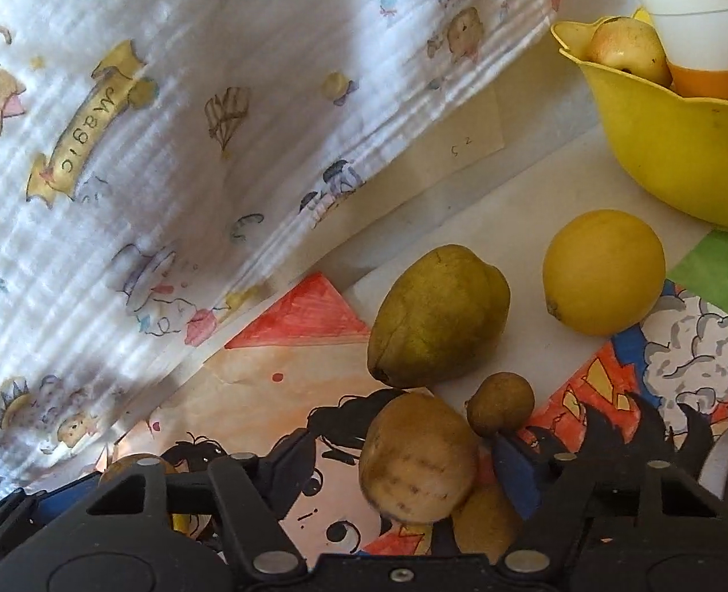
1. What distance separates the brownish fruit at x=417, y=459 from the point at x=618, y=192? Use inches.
Looks like 8.3 in.
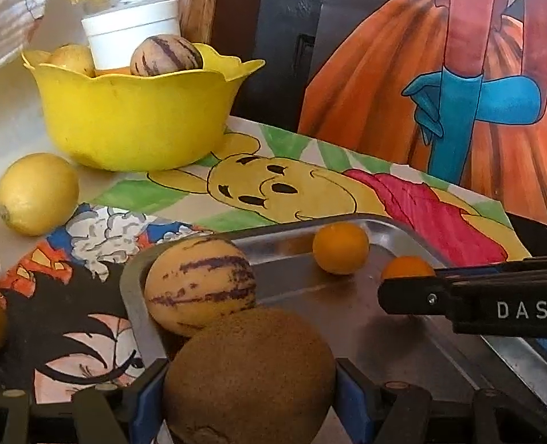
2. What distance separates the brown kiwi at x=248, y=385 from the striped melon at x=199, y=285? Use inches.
Looks like 2.9 in.
